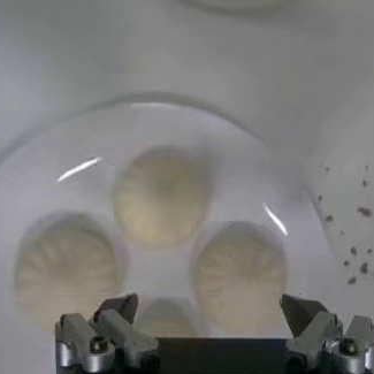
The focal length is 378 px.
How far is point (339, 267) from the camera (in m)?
0.365
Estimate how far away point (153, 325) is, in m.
0.323
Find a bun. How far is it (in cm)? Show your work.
Position in the image: (160, 196)
Opposite edges: (147, 249), (174, 147)
Size in pixels = √((174 - 147)² + (249 - 147)²) = 106 px
Physical size ≈ 9.3 cm
Depth = focal length × physical size / size in pixels = 378 × 9.3 / 106 = 33.2 cm
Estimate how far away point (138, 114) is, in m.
0.325
